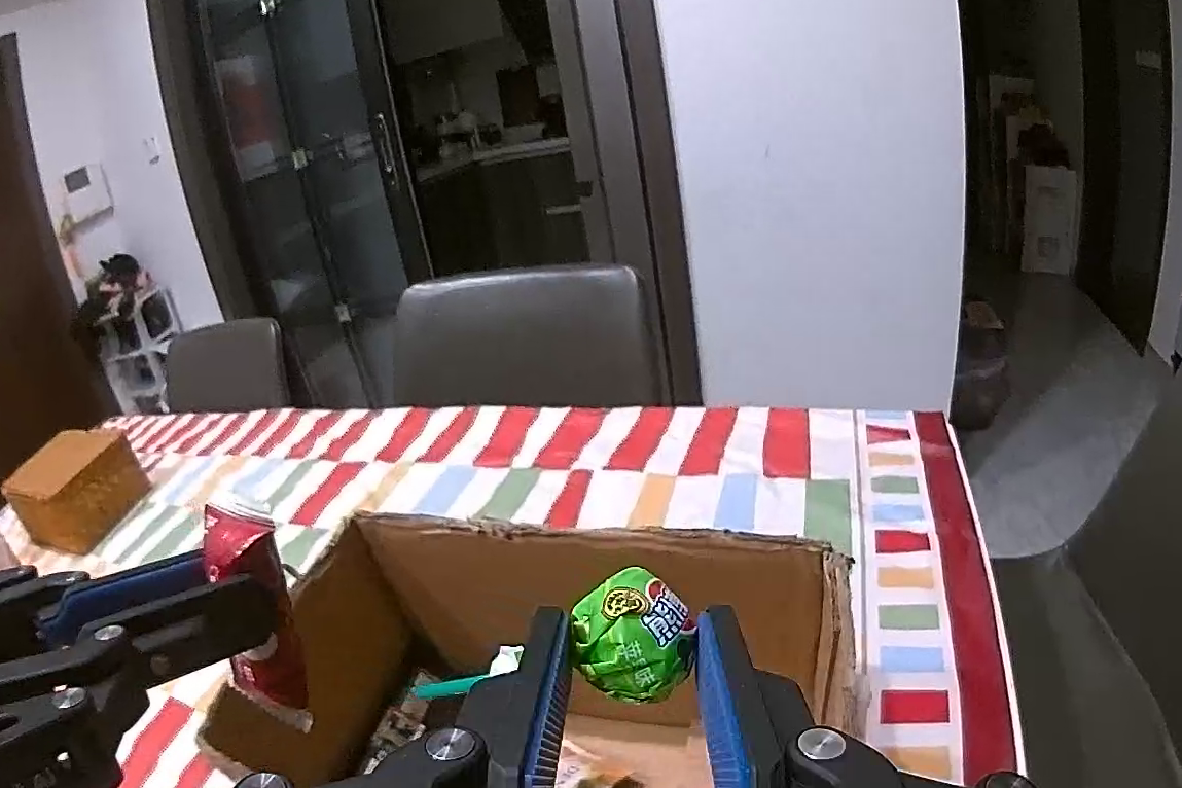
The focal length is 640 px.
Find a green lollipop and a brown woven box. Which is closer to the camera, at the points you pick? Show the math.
Green lollipop: at (632, 624), depth ≈ 11.5 cm
Brown woven box: at (88, 485), depth ≈ 57.6 cm
Depths: 11.5 < 57.6
Answer: green lollipop
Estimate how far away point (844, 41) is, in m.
0.972
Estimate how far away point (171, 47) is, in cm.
127.2
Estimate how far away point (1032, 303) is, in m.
2.500
